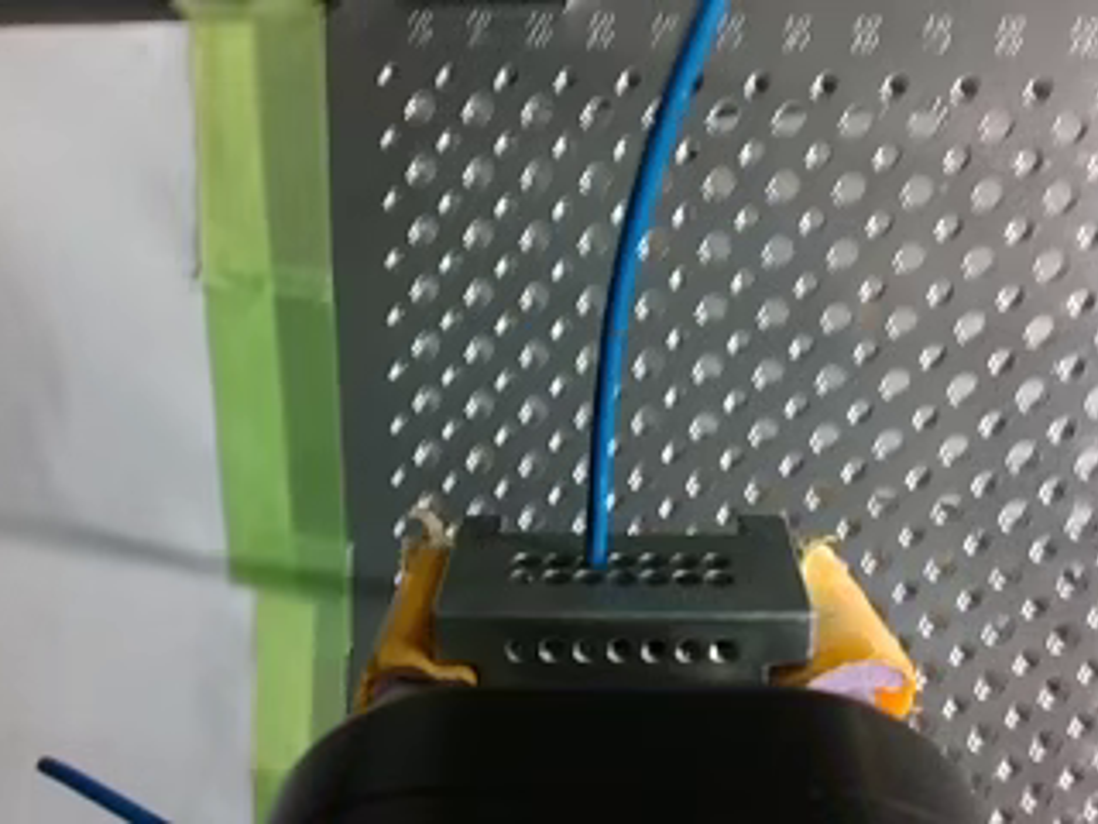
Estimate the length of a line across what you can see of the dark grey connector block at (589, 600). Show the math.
Physical span: about 4.2 cm
Edge pixels: (440, 600), (804, 600)
Span in the image = 804 - 440 = 364 px
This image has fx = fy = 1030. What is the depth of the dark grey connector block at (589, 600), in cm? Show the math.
Depth = focal length * physical span / span in the image = 1030 * 4.2 / 364 = 11.9 cm
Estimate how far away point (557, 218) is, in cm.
33.8
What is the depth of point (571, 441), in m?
0.358
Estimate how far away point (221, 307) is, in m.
0.376
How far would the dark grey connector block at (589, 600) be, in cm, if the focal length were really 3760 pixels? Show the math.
Depth = focal length * physical span / span in the image = 3760 * 4.2 / 364 = 43.4 cm
